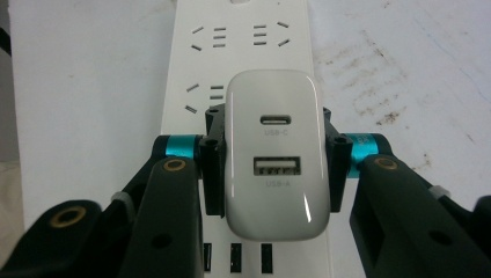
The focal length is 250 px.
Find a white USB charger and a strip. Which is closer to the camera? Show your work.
White USB charger: at (275, 154), depth ≈ 8.7 cm
Strip: at (232, 52), depth ≈ 15.3 cm
Comparison: 8.7 < 15.3
Closer: white USB charger
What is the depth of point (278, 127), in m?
0.089
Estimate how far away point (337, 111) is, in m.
0.165
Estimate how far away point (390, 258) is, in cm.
5.8
